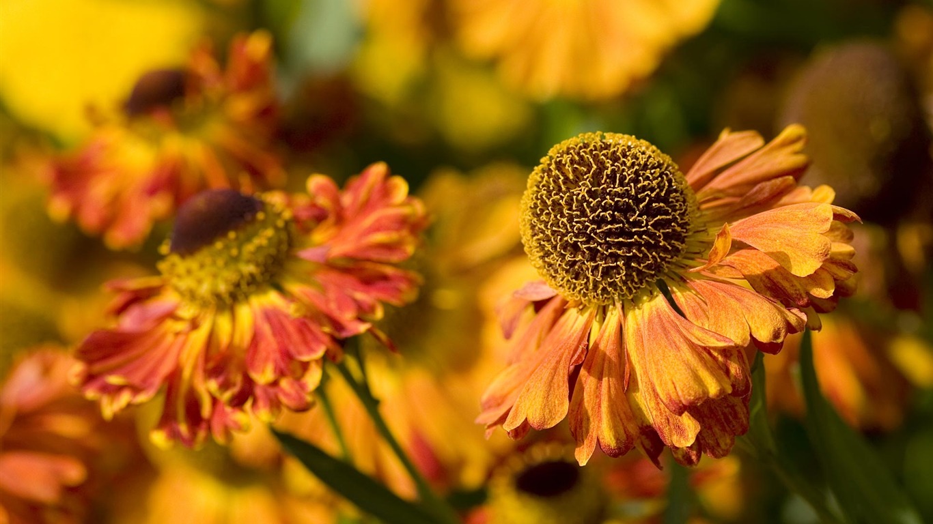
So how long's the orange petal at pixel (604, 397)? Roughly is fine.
2cm
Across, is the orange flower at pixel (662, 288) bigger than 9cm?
No
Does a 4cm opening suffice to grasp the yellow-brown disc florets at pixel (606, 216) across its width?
Yes
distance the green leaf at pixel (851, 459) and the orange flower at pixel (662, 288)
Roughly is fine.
3cm
